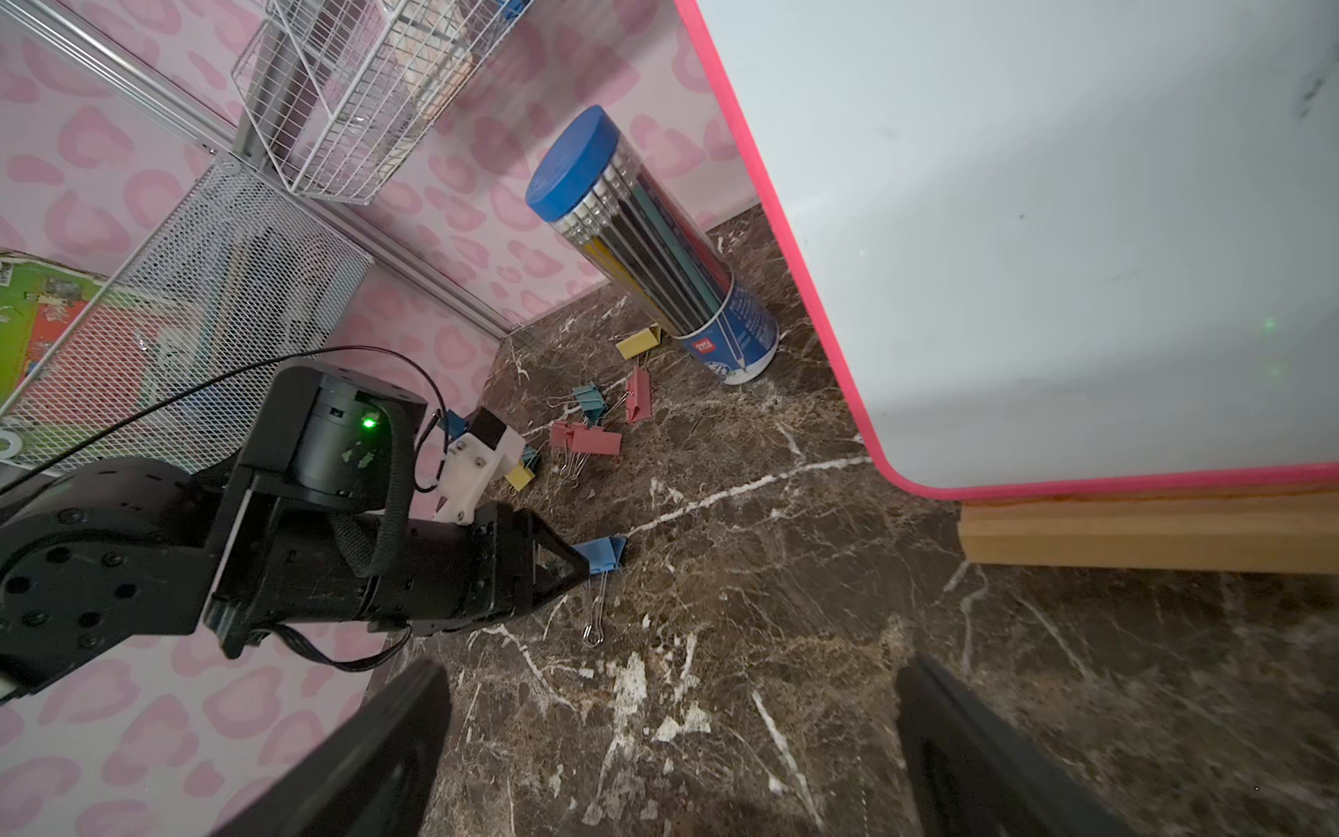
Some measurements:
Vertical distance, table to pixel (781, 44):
8.4 in
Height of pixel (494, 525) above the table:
5.1 in
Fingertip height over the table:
7.6 in
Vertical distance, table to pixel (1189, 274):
4.7 in
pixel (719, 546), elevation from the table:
0.0 in
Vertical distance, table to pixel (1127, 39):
6.8 in
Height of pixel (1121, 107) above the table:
6.4 in
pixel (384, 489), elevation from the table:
7.9 in
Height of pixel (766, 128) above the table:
7.8 in
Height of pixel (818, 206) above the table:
6.8 in
